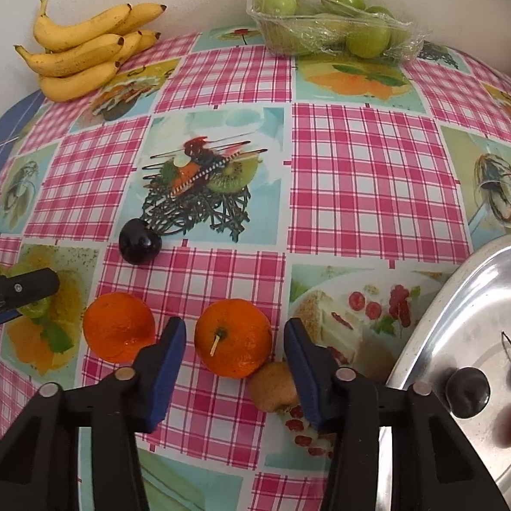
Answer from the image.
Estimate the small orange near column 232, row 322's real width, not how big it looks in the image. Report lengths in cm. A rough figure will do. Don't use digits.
four centimetres
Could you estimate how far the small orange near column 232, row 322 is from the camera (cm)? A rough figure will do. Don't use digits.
eleven centimetres
